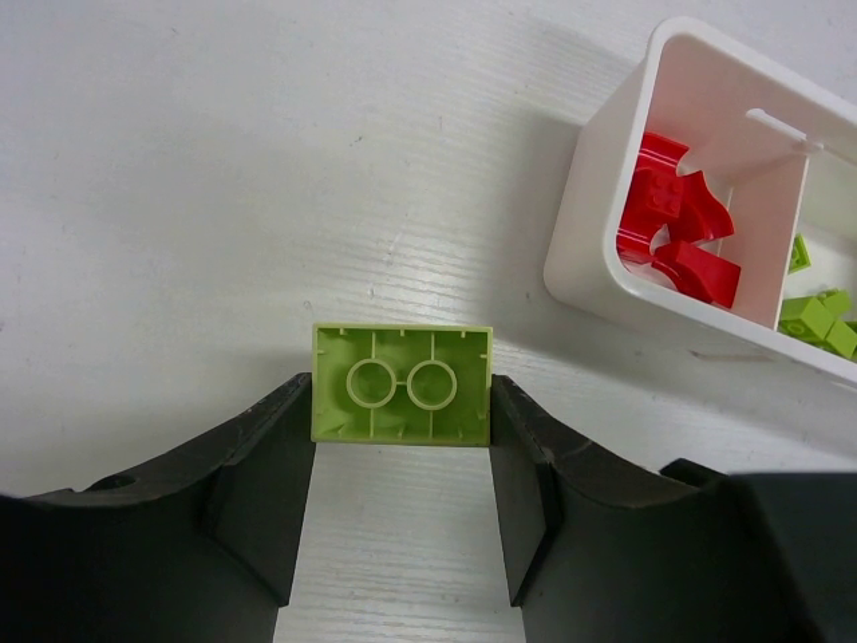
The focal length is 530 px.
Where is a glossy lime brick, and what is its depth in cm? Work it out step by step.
Position in the image: (391, 385)
Endpoints: (313, 382), (489, 387)
Span in the image = sqrt((489 - 313)^2 + (387 - 382)^2) = 176 px
Physical span: about 4.7 cm
Depth = focal length * physical span / span in the image = 530 * 4.7 / 176 = 14.2 cm
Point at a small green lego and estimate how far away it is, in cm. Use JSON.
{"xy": [805, 318], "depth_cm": 22.9}
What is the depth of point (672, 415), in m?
0.233
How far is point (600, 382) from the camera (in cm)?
22.4
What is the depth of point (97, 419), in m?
0.174
